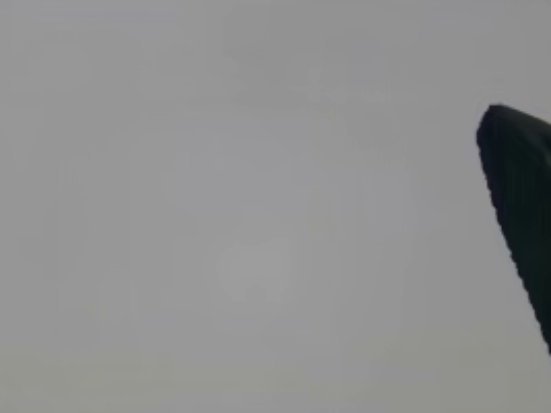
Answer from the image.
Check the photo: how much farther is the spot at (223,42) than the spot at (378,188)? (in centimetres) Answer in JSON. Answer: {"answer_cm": 6.0}
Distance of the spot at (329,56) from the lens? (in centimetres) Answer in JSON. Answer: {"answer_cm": 38.5}
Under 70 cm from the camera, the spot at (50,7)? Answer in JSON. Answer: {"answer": true}
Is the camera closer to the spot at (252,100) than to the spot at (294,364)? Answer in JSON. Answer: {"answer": false}
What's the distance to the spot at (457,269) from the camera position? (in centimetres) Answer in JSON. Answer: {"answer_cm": 29.5}
